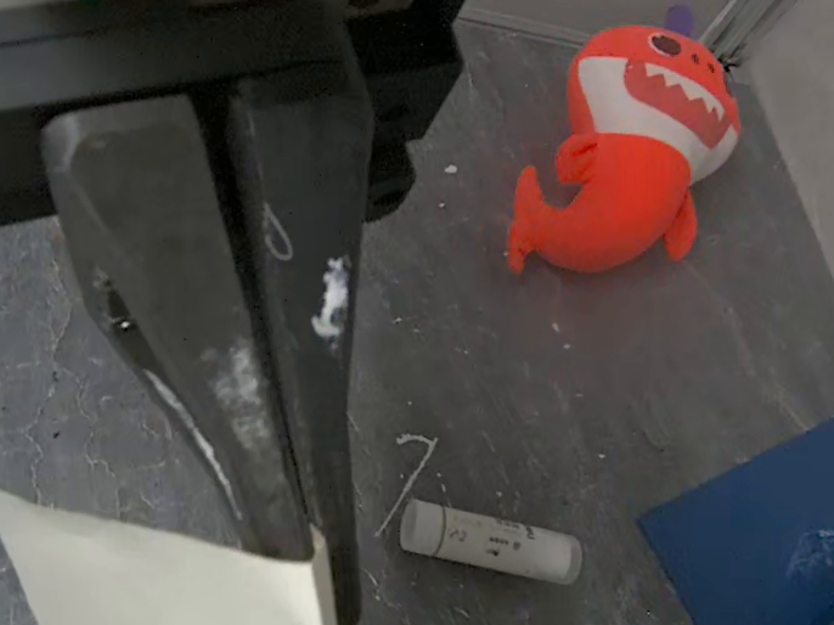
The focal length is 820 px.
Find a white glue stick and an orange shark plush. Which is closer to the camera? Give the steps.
White glue stick: at (463, 538), depth ≈ 42.4 cm
Orange shark plush: at (651, 101), depth ≈ 54.5 cm
Depths: 42.4 < 54.5
Closer to the camera: white glue stick
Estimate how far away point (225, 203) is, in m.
0.126
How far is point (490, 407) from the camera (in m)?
0.495
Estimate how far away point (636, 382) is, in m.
0.542
